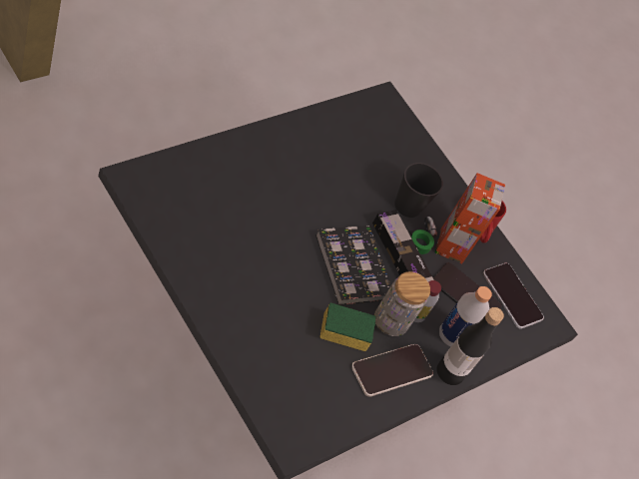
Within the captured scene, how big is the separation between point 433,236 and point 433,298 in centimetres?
23.2

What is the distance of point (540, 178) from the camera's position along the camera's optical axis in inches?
146.24

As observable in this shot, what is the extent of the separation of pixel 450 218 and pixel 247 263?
17.98 inches

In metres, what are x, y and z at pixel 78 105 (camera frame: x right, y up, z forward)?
(-0.680, 0.379, 3.353)

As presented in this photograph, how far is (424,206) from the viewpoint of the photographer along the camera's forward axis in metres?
2.561

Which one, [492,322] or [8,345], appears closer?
[492,322]

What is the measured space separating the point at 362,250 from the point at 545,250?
1.217 meters

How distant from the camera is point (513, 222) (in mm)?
3577

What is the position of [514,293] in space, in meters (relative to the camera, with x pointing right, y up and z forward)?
(0.419, -0.117, 2.550)

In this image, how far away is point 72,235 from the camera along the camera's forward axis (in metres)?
3.105

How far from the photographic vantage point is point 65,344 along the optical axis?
114.98 inches

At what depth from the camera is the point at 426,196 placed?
2514 mm

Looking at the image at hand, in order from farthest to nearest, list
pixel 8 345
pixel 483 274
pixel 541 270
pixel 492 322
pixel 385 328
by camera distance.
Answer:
pixel 541 270
pixel 8 345
pixel 483 274
pixel 385 328
pixel 492 322

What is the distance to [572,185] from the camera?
12.262 feet

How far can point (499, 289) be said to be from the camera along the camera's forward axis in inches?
100.16

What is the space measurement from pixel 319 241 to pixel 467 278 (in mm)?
330

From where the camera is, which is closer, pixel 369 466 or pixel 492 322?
pixel 492 322
